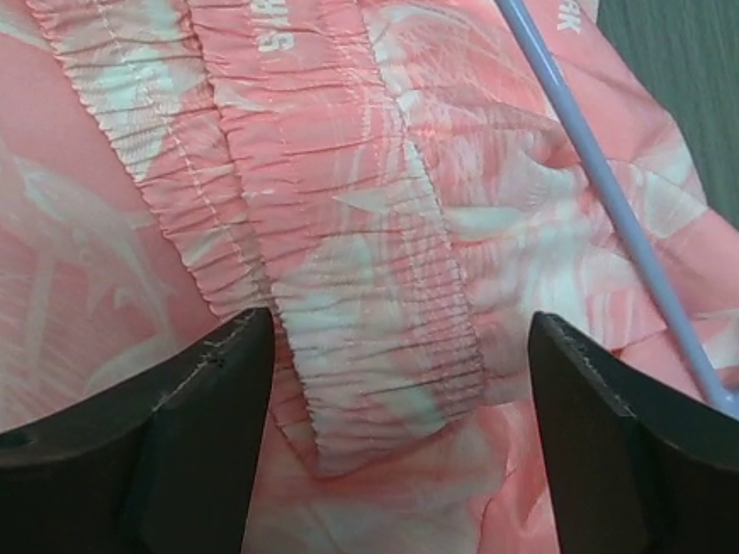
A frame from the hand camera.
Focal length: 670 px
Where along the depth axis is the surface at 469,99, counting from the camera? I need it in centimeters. ~14.6 cm.
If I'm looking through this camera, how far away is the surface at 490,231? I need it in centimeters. ~14.6 cm.
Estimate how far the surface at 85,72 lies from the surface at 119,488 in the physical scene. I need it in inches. ~3.5 in.
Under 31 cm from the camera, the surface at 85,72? Yes.
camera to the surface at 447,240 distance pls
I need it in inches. ~5.5 in.
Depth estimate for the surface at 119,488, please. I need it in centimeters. ~7.6 cm.
